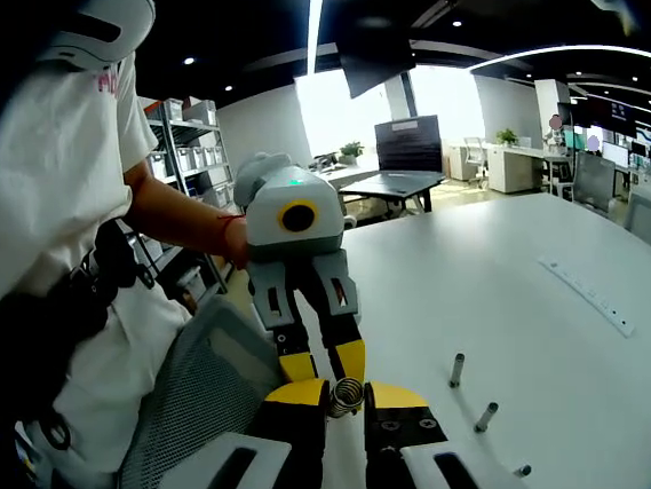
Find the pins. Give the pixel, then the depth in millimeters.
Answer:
(485, 416), 157 millimeters

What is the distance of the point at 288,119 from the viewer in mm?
3619

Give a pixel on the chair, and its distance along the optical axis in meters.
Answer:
(196, 396), 0.213 meters

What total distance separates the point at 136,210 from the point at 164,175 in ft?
5.10

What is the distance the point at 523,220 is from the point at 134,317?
0.94m

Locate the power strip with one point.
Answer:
[587, 296]

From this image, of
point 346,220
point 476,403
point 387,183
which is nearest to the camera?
point 476,403

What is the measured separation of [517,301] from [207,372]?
0.51 m

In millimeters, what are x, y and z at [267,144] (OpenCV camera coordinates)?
(-974, -1658, 3715)

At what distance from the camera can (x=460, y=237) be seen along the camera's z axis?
0.59m

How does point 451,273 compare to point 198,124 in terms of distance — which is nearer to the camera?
point 451,273

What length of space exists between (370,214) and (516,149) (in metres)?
2.68

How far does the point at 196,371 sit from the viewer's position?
24.0cm

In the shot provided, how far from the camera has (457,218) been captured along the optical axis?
0.71 m

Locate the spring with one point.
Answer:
(347, 396)

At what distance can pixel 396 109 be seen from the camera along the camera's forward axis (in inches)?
143.40

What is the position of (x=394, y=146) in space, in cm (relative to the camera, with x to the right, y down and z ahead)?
(28.2, -42.0, 93.7)

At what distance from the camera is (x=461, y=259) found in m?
0.50

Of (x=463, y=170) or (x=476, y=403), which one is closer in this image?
(x=476, y=403)

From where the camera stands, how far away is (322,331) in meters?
0.17

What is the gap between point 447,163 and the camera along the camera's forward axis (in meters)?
4.06
